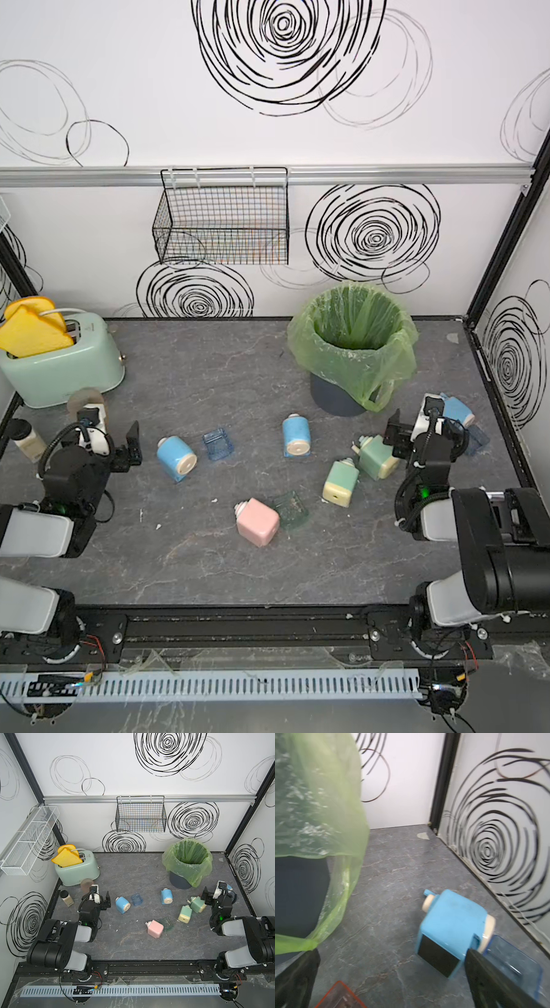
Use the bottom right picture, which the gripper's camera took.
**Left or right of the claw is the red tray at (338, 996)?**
I'm going with left.

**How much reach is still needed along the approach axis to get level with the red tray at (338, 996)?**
The red tray at (338, 996): 2.7 centimeters.

